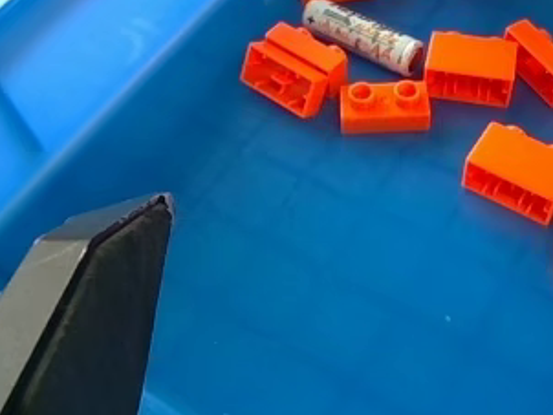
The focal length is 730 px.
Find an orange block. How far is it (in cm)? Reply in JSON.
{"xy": [515, 170], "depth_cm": 21.3}
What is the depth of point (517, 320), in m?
0.202
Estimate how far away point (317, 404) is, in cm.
19.2
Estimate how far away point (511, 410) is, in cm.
18.8
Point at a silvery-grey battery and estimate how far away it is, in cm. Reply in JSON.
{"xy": [389, 48], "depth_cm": 24.6}
